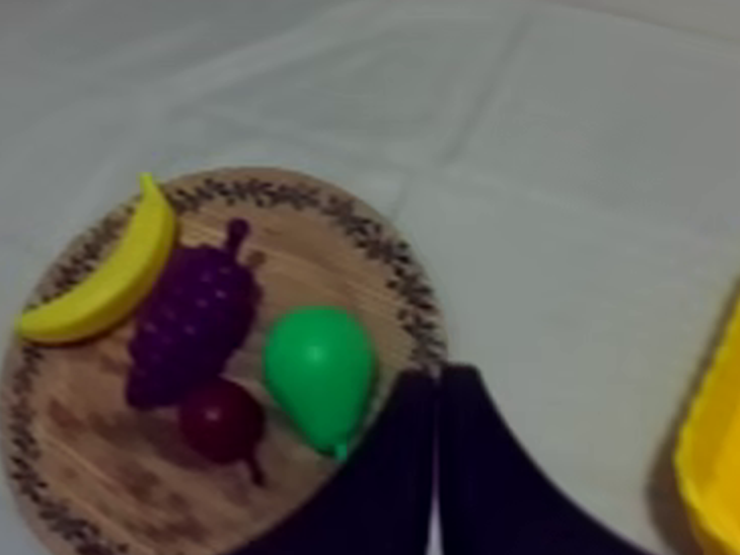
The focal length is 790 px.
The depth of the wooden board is 446 mm.
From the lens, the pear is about 413 mm away.
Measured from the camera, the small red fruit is 413 mm away.
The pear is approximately 61 mm in width.
